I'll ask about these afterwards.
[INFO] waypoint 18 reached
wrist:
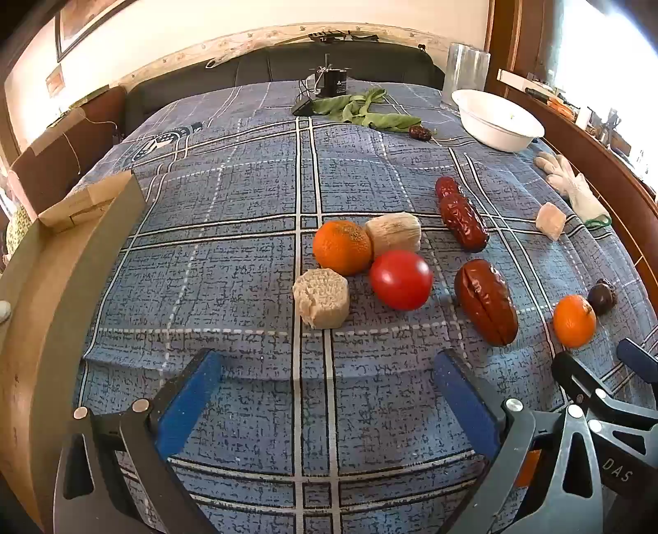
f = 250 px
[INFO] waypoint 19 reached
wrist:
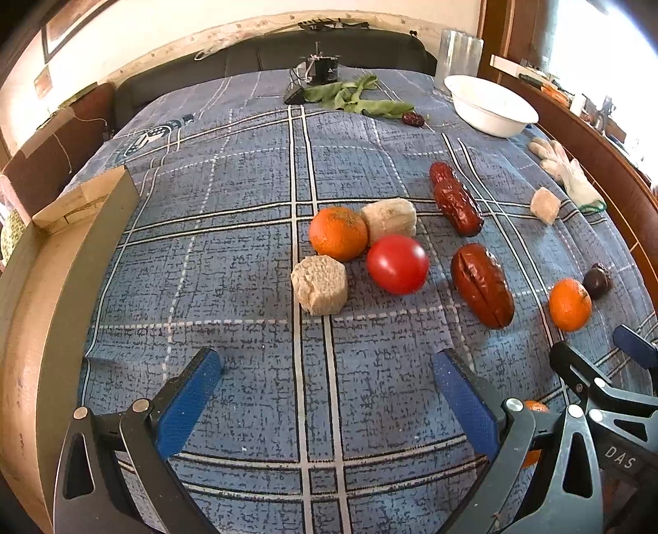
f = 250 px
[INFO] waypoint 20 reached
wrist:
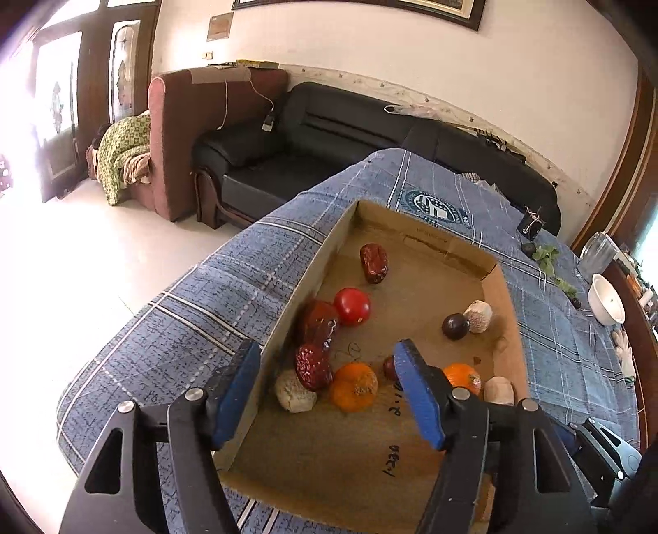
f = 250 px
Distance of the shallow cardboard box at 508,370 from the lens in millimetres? 181 millimeters
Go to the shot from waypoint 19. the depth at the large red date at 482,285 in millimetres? 108 millimeters
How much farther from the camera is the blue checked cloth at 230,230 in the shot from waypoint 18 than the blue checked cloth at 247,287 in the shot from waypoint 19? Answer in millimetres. 31 millimeters
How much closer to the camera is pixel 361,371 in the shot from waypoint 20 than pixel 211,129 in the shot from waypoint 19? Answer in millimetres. 99 millimeters
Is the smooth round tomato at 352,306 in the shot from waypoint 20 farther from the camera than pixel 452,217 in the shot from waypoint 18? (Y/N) Y
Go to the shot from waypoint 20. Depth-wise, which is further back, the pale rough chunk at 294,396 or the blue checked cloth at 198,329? the blue checked cloth
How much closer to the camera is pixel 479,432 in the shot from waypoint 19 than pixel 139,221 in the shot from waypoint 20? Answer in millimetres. 1247 millimeters
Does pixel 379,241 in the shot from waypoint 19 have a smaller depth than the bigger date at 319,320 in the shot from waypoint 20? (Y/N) Y
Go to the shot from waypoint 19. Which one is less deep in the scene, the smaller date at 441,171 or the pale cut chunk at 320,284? the pale cut chunk
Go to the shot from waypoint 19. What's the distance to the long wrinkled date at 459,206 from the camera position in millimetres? 143 millimeters
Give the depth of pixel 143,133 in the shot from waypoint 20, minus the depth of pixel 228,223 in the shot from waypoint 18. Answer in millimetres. 1008 millimeters
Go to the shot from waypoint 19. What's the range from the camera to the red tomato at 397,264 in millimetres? 114 millimeters
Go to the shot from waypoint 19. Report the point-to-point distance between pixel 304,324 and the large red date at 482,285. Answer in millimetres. 90 millimeters
